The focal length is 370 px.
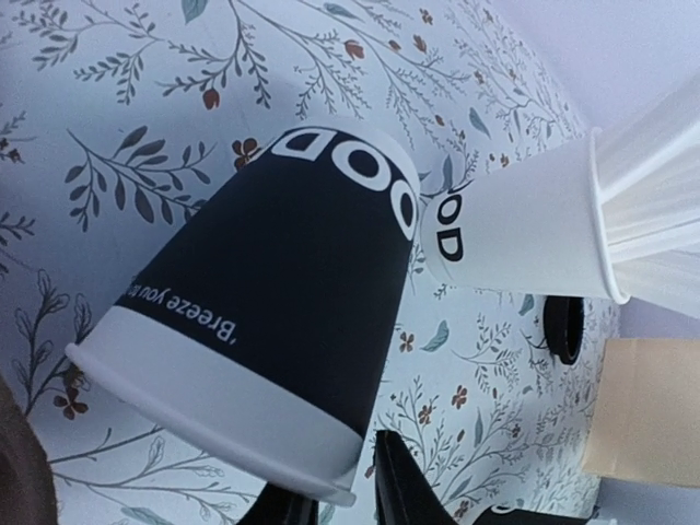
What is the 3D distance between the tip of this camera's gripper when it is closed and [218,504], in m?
0.09

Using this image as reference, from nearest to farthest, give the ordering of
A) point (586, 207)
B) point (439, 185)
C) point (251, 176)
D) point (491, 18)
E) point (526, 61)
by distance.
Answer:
point (251, 176) → point (586, 207) → point (439, 185) → point (491, 18) → point (526, 61)

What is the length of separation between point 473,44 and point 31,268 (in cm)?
36.8

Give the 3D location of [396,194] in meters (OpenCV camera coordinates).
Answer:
(0.016, -0.020, 0.116)

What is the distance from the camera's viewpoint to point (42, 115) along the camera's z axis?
0.10 metres

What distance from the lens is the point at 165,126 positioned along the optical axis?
134mm

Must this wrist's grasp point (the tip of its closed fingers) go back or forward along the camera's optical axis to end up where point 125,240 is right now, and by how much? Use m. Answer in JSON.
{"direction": "forward", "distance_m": 0.028}

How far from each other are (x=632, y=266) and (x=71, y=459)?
0.26 meters

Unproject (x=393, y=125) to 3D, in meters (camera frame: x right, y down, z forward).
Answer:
(0.028, -0.080, 0.215)

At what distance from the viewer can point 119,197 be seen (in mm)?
121

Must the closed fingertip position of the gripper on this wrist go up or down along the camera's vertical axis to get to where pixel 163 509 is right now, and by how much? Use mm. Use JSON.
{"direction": "down", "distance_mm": 50}

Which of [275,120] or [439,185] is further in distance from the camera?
[439,185]

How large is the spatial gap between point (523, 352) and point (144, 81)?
0.33 meters

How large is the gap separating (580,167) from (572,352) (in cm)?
27.6

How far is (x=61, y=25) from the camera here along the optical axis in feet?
0.34

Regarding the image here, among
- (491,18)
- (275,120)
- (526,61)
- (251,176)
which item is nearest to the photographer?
(251,176)

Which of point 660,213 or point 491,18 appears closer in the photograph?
point 660,213

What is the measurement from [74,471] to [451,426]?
21.4 centimetres

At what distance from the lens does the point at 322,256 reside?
3.46 inches

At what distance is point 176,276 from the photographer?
76mm

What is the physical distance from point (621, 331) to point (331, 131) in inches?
29.26

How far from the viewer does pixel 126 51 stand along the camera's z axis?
0.402 feet

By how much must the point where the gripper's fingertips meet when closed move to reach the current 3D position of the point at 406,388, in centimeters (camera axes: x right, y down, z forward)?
(3.3, 2.3, 10.7)

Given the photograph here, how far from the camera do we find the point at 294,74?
175 mm

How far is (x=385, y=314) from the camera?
3.84 inches

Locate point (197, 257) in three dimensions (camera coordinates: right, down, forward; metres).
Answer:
(-0.034, 0.000, 0.079)

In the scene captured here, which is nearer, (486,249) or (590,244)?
(590,244)
